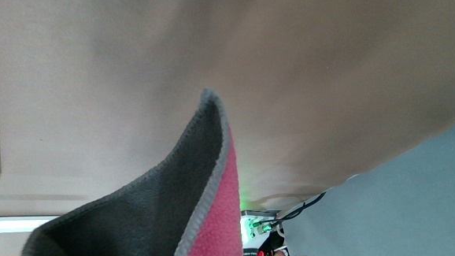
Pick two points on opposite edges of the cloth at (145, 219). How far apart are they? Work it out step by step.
Real span ≈ 11.6 cm
Edges: (39, 227), (239, 213)
Apparent span = √((239 − 39)² + (227 − 213)²) = 200 px
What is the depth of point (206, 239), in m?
0.154
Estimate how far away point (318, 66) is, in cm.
42.6
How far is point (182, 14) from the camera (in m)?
0.319
